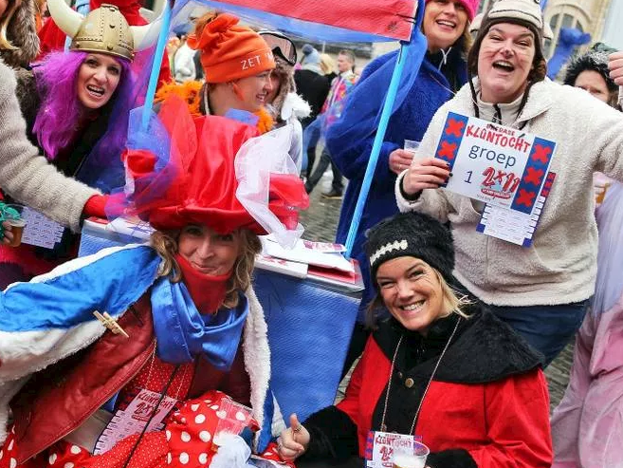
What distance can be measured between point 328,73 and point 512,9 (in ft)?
24.5

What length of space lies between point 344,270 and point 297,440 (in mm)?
544

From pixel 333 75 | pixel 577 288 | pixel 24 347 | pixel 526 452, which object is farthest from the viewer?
pixel 333 75

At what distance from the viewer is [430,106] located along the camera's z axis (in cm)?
348

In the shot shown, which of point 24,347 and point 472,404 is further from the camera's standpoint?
point 472,404

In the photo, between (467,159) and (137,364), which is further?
(467,159)

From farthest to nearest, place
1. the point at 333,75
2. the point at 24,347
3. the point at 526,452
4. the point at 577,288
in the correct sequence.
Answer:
1. the point at 333,75
2. the point at 577,288
3. the point at 526,452
4. the point at 24,347

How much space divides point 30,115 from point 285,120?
1269 mm

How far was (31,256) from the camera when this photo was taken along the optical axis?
3158 millimetres

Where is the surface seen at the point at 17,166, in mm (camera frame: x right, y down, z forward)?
(-1004, -229, 2784)

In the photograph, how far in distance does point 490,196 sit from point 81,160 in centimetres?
152

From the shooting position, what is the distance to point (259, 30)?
3623mm

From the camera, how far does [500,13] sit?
2911 mm

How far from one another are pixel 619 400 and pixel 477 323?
1258 mm

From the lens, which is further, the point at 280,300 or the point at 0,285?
the point at 0,285

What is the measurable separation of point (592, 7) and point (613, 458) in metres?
30.8

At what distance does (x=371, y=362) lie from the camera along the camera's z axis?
274 centimetres

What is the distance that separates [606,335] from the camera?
3.56m

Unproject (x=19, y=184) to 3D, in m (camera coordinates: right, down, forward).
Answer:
(-0.99, -0.17, 2.78)

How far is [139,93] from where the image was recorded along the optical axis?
3.22m

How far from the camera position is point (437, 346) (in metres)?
2.59

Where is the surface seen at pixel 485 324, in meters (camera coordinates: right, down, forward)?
(0.51, 0.27, 2.57)

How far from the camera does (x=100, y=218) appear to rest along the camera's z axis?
2.70 metres
